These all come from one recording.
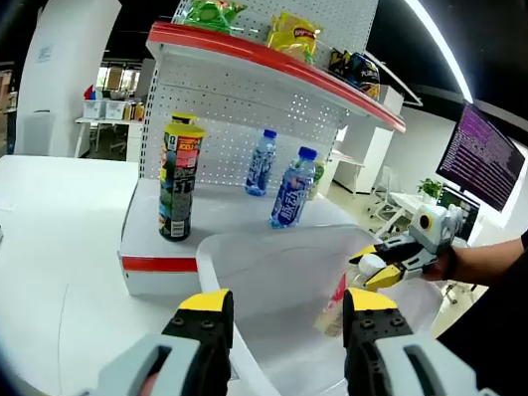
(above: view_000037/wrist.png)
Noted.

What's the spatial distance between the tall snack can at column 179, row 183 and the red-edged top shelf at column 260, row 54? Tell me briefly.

Close to 25.4 cm.

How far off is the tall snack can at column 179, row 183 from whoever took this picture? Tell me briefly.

Somewhere near 32.4 cm.

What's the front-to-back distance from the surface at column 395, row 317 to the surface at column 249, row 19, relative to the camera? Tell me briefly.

Around 40.3 cm, I think.

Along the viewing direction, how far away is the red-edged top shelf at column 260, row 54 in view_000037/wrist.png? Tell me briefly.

Somewhere near 29.3 cm.

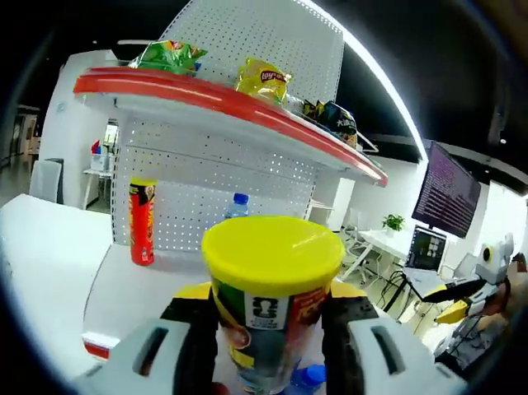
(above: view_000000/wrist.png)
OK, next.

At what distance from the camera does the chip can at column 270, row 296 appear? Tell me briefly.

Somewhere near 5.5 cm.

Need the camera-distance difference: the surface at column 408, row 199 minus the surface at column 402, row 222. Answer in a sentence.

The surface at column 408, row 199 sits 110.1 cm further back.

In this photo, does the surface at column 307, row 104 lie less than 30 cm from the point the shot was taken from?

no

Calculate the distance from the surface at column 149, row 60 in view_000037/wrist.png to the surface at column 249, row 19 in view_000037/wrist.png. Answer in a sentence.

I get 501.0 cm.

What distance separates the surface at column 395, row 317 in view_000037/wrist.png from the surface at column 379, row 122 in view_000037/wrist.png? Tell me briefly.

67.3 cm

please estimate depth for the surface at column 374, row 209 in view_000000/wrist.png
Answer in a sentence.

The camera is 425.8 cm from the surface at column 374, row 209 in view_000000/wrist.png.

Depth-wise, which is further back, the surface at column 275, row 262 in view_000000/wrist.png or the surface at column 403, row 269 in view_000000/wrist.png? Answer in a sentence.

The surface at column 403, row 269 in view_000000/wrist.png, it's more distant.

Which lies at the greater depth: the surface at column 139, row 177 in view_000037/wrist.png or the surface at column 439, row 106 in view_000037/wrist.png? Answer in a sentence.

That's the surface at column 439, row 106 in view_000037/wrist.png.

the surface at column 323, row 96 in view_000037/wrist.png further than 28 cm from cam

yes

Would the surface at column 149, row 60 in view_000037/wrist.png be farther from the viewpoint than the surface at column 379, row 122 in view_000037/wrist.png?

yes

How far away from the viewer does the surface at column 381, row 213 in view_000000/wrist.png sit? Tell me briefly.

Maybe 403.5 cm.

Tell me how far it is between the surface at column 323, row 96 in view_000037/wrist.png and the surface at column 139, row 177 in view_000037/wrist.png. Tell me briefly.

Roughly 64.5 cm in a straight line.

